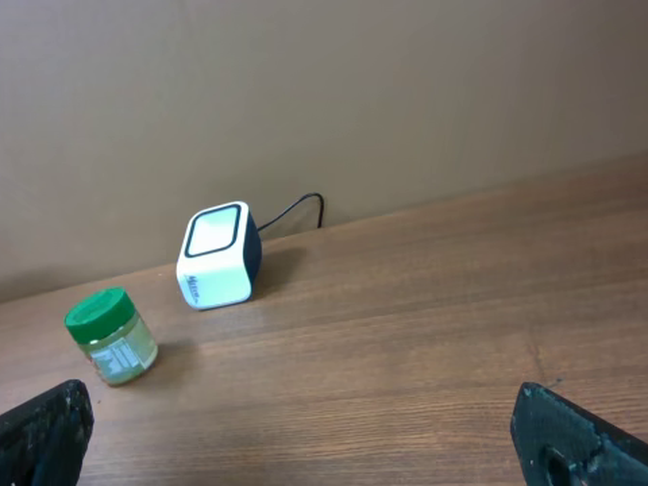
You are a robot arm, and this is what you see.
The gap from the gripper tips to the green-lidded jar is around 38.7 cm.
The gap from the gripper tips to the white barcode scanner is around 43.8 cm.
